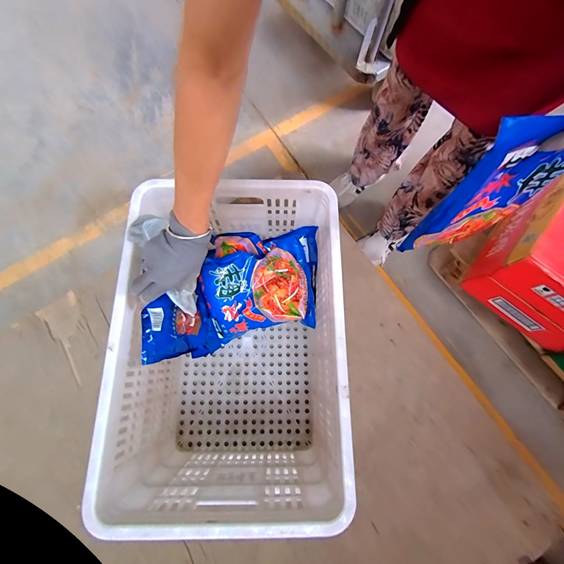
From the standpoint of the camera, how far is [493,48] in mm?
388

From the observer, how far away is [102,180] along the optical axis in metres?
0.94

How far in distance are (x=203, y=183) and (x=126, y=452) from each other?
42.6 cm

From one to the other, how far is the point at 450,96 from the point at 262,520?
27.30 inches

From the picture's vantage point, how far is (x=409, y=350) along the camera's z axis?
70.9 cm

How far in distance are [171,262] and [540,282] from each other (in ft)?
2.30

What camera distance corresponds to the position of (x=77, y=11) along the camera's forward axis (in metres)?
1.17

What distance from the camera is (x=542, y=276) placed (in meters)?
0.55

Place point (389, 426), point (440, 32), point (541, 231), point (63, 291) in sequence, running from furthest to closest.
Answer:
1. point (63, 291)
2. point (389, 426)
3. point (541, 231)
4. point (440, 32)

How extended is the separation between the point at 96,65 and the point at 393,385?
1601 millimetres

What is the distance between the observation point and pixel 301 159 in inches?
40.28

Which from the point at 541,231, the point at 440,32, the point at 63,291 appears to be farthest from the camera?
the point at 63,291

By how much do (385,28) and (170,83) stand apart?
786 mm

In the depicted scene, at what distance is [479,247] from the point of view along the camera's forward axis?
0.75m

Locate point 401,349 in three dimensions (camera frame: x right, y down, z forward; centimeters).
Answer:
(30.2, 17.0, 70.9)

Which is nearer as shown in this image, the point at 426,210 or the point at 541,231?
the point at 541,231

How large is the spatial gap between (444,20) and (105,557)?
1151 mm

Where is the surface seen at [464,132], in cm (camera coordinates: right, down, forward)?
(32.5, -26.5, 49.9)

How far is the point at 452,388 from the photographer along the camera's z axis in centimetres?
68.0

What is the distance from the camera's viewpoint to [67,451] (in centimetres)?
61.2

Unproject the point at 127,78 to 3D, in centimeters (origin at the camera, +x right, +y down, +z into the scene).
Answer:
(-63.2, -83.0, 114.7)

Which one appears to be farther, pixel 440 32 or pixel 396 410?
pixel 396 410

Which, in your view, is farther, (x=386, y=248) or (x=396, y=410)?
(x=386, y=248)
